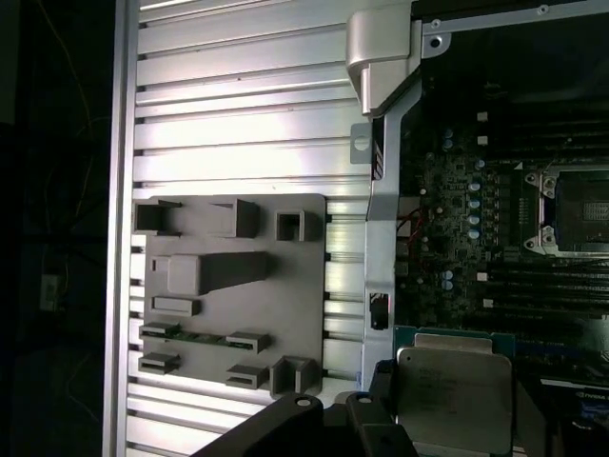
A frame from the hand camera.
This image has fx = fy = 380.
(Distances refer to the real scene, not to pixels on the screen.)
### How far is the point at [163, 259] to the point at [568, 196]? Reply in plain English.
Approximately 37.7 cm.

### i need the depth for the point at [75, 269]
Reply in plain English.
I'd estimate 152.2 cm.

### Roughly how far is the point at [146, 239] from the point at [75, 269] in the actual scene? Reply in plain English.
133.6 cm

